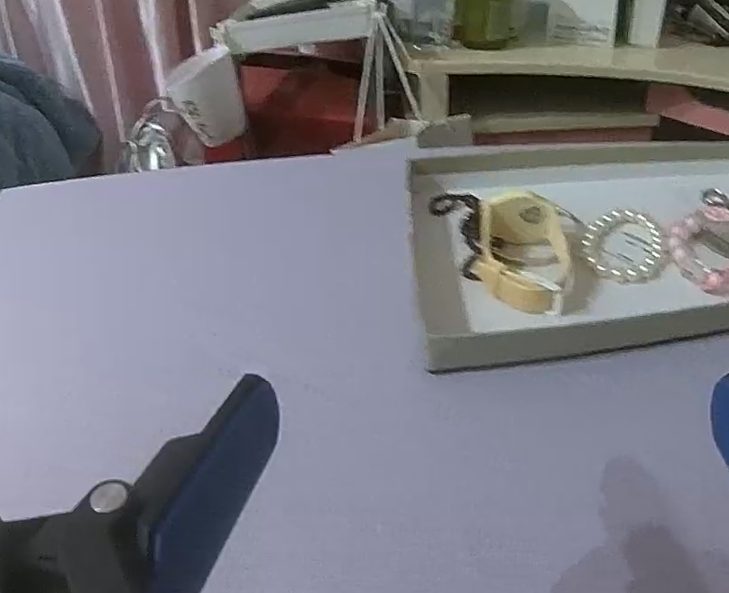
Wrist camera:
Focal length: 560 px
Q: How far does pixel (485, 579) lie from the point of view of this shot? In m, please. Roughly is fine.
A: 0.19 m.
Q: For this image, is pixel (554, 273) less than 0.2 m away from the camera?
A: No.
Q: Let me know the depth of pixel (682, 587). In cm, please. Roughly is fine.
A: 17 cm.
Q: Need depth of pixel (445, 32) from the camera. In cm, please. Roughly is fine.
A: 74 cm.
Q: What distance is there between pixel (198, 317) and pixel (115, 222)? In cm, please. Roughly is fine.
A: 17 cm.
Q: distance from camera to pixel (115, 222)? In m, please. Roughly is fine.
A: 0.44 m.
